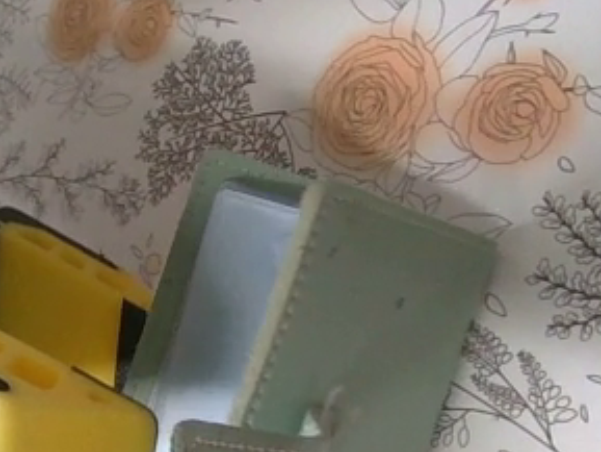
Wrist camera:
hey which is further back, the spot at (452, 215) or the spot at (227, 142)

the spot at (227, 142)

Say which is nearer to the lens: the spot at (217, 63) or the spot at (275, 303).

the spot at (275, 303)

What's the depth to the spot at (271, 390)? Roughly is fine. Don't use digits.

one hundred fifty-four millimetres

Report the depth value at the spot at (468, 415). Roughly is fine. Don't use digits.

two hundred one millimetres

